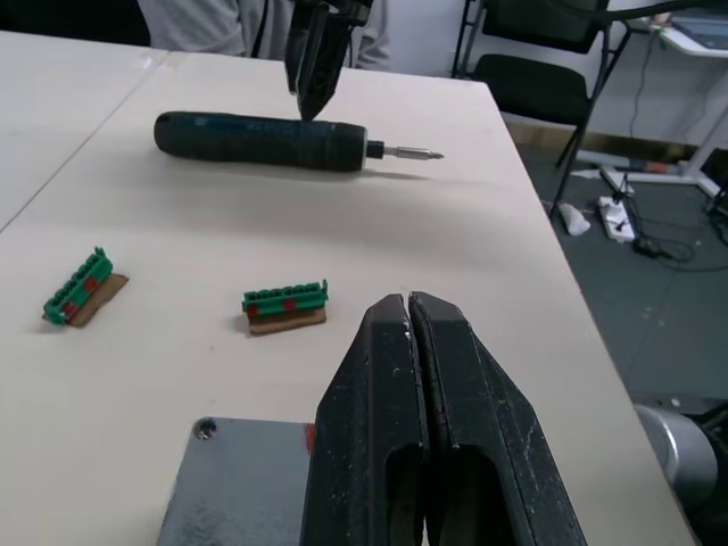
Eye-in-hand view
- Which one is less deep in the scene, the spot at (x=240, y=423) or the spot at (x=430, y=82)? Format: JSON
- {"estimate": "spot at (x=240, y=423)"}
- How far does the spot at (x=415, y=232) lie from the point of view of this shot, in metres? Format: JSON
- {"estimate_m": 0.329}
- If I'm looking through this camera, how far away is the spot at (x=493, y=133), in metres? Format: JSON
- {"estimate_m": 0.462}
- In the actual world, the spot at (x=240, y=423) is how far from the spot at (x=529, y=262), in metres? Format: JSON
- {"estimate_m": 0.236}
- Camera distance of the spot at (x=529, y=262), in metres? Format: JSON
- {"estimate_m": 0.318}
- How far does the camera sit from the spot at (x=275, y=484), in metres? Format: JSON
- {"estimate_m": 0.141}
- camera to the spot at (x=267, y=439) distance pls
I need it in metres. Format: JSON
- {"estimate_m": 0.151}
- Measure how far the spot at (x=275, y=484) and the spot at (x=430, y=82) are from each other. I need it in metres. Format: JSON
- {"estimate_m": 0.518}
